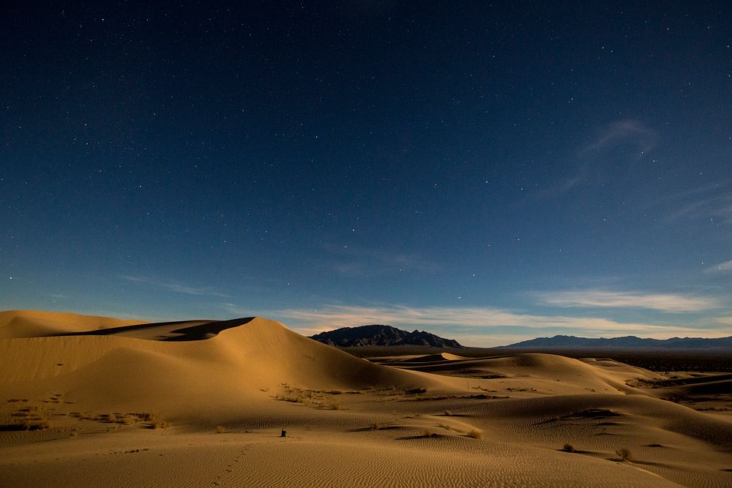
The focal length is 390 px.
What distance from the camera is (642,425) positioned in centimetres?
1642

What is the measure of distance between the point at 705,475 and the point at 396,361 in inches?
2419

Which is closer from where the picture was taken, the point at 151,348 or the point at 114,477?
the point at 114,477

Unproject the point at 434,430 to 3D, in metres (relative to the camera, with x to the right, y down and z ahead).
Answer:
(2.58, 7.04, 14.61)

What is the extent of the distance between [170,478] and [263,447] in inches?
119

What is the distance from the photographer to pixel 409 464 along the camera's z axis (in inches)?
349

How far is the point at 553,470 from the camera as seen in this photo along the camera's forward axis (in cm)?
918

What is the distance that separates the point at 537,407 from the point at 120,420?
65.0 ft

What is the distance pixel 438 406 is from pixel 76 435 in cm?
1774

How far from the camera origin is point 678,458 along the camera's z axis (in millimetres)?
12117

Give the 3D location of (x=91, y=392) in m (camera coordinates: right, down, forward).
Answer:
(-14.23, 7.69, 20.06)

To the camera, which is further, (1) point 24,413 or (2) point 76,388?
(2) point 76,388

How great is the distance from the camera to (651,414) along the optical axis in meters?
17.9

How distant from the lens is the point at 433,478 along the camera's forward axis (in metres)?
7.95

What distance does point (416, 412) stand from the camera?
21.5 meters

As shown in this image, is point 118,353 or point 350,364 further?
point 350,364

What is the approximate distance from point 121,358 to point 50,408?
7.75m

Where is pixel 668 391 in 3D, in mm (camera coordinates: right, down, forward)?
(25367, 12331, 32469)

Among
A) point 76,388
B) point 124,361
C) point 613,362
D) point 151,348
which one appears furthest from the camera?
point 613,362

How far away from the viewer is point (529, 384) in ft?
117

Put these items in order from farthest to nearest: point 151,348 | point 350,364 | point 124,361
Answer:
point 350,364, point 151,348, point 124,361

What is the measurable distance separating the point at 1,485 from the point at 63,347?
68.6ft

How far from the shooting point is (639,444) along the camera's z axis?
1380 centimetres
